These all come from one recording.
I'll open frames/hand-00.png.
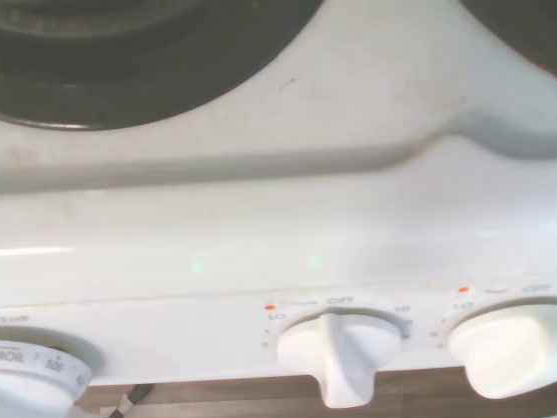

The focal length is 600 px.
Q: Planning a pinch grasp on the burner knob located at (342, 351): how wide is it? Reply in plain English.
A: The physical width of the burner knob located at (342, 351) comes out to 4.3 cm.
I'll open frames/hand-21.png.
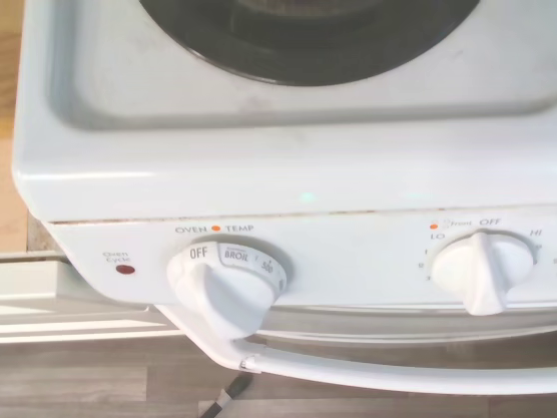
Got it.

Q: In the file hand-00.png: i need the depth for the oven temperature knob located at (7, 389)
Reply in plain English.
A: The camera sees the oven temperature knob located at (7, 389) at a depth of 22.3 cm.
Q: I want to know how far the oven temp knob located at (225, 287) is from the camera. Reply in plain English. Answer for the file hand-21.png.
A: The oven temp knob located at (225, 287) lies at roughly 29.1 cm from the camera.
